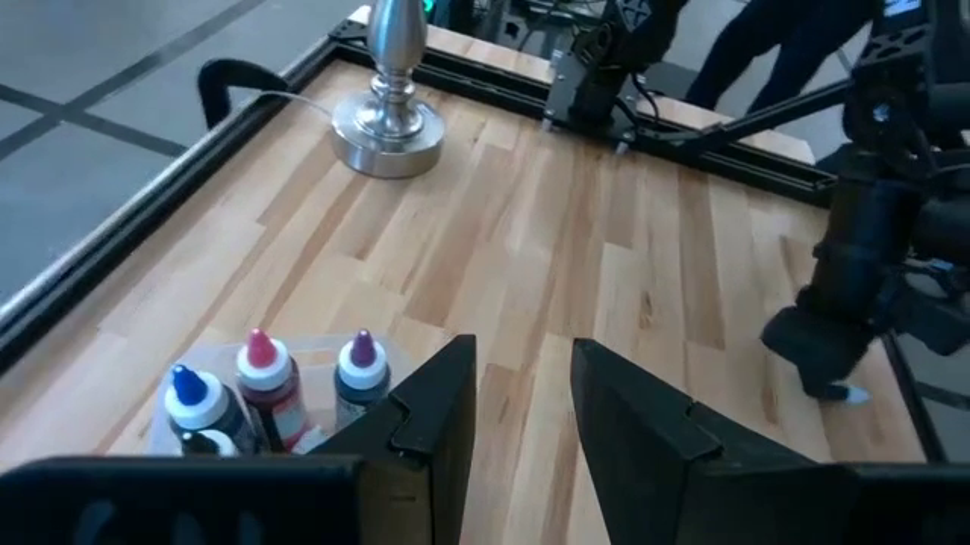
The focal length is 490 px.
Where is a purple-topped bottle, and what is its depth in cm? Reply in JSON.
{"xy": [361, 376], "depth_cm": 28.8}
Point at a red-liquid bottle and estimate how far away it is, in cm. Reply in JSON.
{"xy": [267, 371], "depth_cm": 27.2}
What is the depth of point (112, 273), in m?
0.407
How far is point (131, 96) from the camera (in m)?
1.852
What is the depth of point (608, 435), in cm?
8.4
